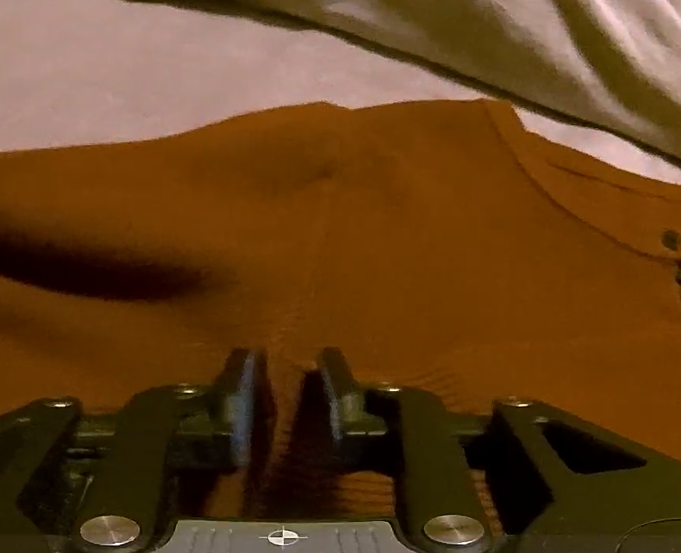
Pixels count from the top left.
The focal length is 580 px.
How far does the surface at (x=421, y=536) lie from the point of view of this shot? 2.5 in.
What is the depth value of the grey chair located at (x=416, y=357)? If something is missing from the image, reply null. null
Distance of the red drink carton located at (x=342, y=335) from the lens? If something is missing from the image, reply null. null
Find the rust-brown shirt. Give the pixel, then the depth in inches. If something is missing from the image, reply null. (x=122, y=251), 6.7 in
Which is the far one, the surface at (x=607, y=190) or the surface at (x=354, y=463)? The surface at (x=607, y=190).
